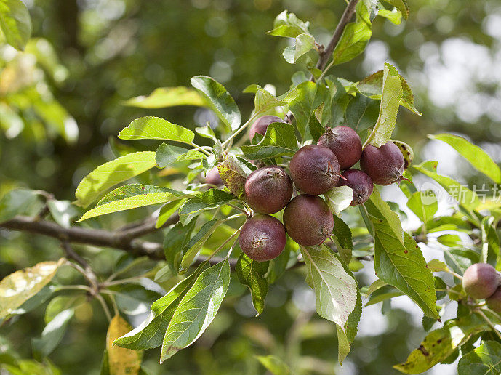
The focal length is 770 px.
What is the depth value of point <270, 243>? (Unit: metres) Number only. 0.495
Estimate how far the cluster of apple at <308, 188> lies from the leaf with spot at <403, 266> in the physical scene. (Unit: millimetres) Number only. 101
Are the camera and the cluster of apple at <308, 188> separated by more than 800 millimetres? No
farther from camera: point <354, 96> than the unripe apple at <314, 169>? Yes
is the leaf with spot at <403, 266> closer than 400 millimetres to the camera No
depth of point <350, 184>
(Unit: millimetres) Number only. 509
